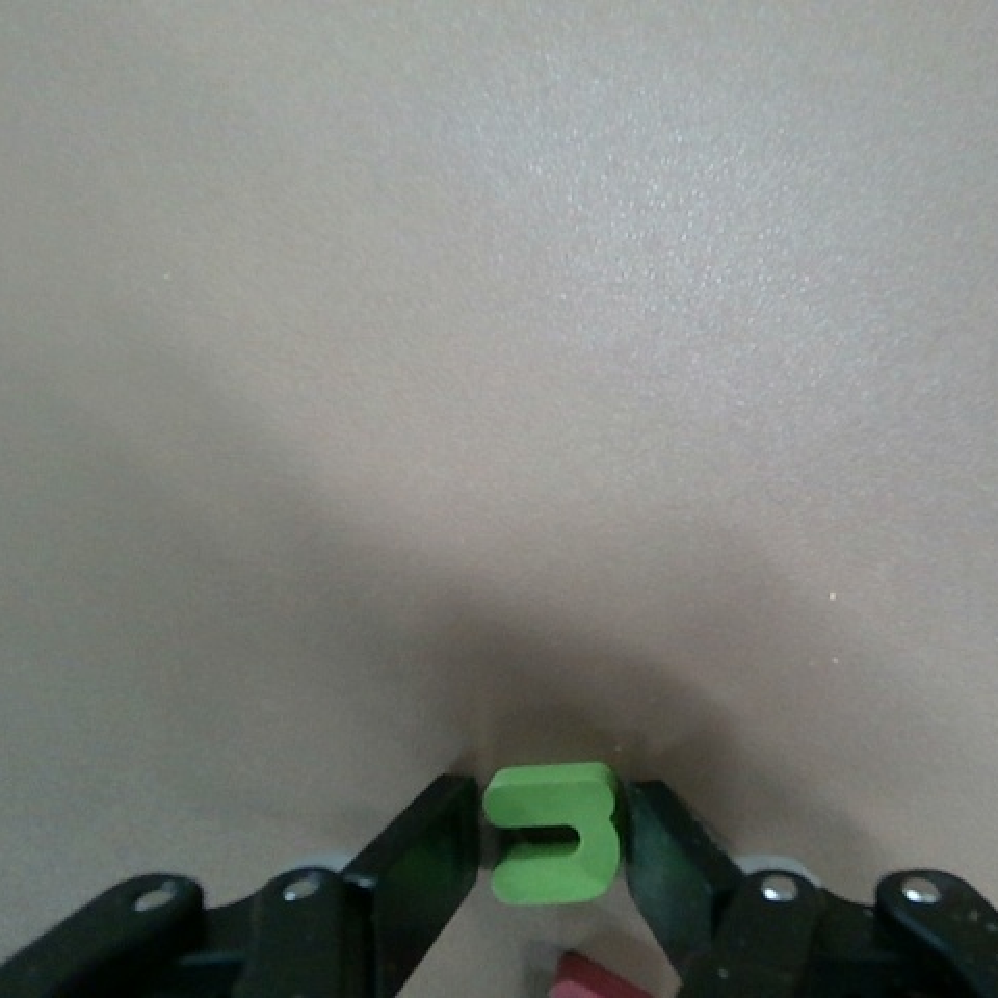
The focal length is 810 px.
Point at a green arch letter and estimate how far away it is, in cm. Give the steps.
Pixel: (574, 795)
Endpoints: (548, 766), (554, 903)
Apparent size = √((554 − 548)² + (903 − 766)²) = 137 px
Physical size ≈ 2.5 cm
Depth = focal length × physical size ÷ apparent size = 810 × 2.5 ÷ 137 = 14.8 cm
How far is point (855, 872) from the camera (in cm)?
15.1
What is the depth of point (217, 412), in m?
0.152
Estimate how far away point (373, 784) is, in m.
0.155
